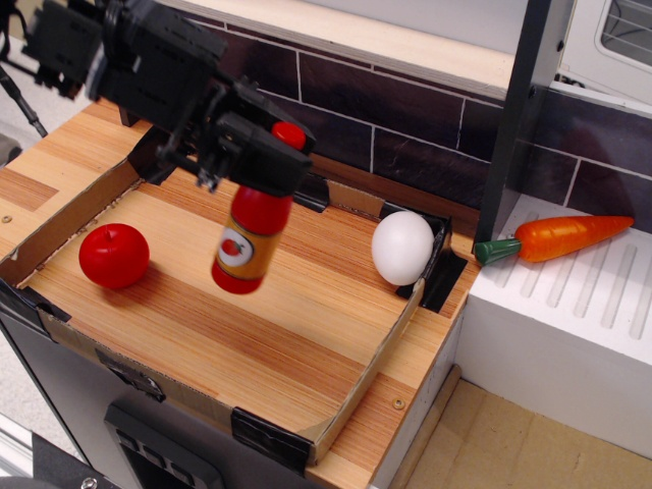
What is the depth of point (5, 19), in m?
0.286
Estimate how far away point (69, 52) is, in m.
0.286
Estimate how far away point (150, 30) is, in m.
0.274
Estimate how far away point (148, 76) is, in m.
0.287
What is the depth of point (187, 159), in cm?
27.6
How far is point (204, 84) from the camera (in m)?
0.284
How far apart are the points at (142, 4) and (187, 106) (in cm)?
4.9
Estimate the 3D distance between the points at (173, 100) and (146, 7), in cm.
4.2
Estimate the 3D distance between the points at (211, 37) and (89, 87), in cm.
6.2
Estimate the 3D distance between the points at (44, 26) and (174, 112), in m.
0.068
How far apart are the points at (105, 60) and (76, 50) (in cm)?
1.7
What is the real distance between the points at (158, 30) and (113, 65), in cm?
2.9
